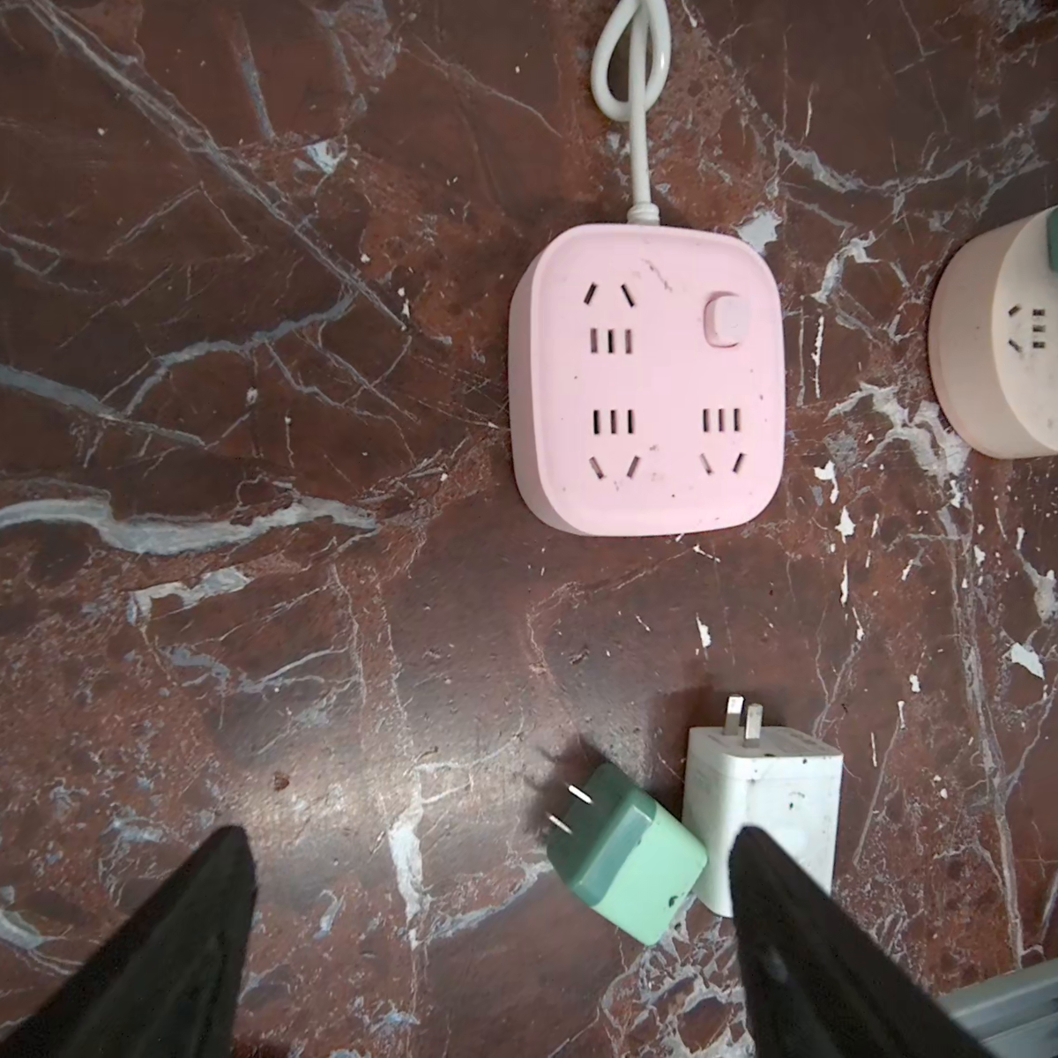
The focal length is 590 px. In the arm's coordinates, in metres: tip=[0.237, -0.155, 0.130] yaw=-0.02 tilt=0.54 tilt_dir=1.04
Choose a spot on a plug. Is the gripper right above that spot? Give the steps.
Plug: at (763, 777)
Spot straight below the gripper: (395, 679)
Offset right in the picture ≈ 0.131 m
Offset up in the picture ≈ -0.036 m
Picture right, in the arm's axes = (cos(yaw), sin(yaw)) = (cos(-0.02), sin(-0.02)) = (1.000, -0.020)
Picture up, in the arm's axes = (-sin(yaw), cos(yaw)) = (0.020, 1.000)
Move = offset right × picture right + offset up × picture up = 0.131 × (1.000, -0.020) + (-0.036) × (0.020, 1.000) = (0.130, -0.039) m
Target = tip + move = (0.237, -0.155) + (0.130, -0.039) = (0.367, -0.194) m
Length of the move = √(0.130² + (-0.039)²) = 0.136 m
Lined up (within 0.02 m)? 0.136 ≥ 0.02, so no
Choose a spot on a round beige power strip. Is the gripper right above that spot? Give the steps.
Round beige power strip: at (1027, 398)
Spot straight below the gripper: (395, 679)
Offset right in the picture ≈ 0.263 m
Offset up in the picture ≈ 0.101 m
Picture right, in the arm's axes = (cos(yaw), sin(yaw)) = (cos(-0.02), sin(-0.02)) = (1.000, -0.020)
Picture up, in the arm's axes = (-sin(yaw), cos(yaw)) = (0.020, 1.000)
Move = offset right × picture right + offset up × picture up = 0.263 × (1.000, -0.020) + 0.101 × (0.020, 1.000) = (0.265, 0.096) m
Target = tip + move = (0.237, -0.155) + (0.265, 0.096) = (0.502, -0.059) m
Length of the move = √(0.265² + 0.096²) = 0.282 m
Lined up (within 0.02 m)? 0.282 ≥ 0.02, so no
